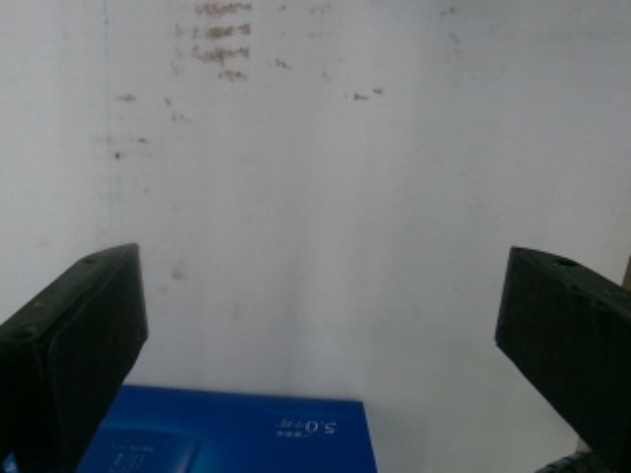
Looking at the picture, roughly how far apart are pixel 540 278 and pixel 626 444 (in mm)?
29

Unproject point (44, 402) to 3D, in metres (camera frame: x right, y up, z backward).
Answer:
(-0.039, -0.024, -0.058)

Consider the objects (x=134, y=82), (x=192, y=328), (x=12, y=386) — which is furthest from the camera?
(x=192, y=328)

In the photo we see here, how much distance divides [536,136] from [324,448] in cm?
20.1

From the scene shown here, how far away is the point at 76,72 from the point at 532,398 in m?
0.33

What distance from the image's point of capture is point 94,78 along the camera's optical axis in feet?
0.74

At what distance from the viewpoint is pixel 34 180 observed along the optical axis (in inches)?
9.32

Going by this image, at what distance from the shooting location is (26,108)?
0.23 m

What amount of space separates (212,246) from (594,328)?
0.20 metres

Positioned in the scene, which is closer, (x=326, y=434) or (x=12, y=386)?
(x=12, y=386)

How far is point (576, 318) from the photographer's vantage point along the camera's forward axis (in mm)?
77

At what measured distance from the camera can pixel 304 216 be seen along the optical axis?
0.811 ft

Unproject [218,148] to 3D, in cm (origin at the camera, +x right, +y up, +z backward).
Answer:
(-5.4, 4.9, -23.7)

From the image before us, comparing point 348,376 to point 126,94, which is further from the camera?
point 348,376

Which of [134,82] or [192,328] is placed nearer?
[134,82]

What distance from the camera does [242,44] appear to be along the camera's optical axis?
0.23 meters

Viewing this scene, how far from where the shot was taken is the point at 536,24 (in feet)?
0.76

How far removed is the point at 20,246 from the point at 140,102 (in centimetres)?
11.5

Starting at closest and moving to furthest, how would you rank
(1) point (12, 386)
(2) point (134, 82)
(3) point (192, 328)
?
(1) point (12, 386), (2) point (134, 82), (3) point (192, 328)

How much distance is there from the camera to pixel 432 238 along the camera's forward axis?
253 mm

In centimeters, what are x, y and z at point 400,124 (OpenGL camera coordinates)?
(4.5, 6.0, -23.8)

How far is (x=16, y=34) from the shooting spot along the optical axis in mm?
219

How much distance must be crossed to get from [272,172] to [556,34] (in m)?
0.16
